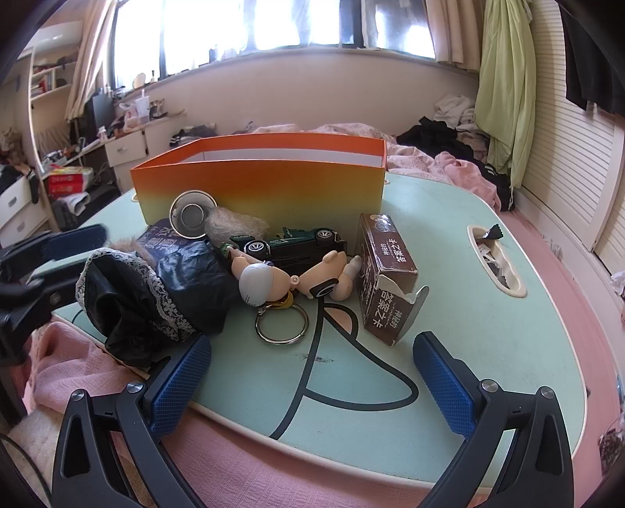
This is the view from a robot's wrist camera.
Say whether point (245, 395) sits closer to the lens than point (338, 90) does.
yes
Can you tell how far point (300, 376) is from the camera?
103 mm
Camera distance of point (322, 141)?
238 mm
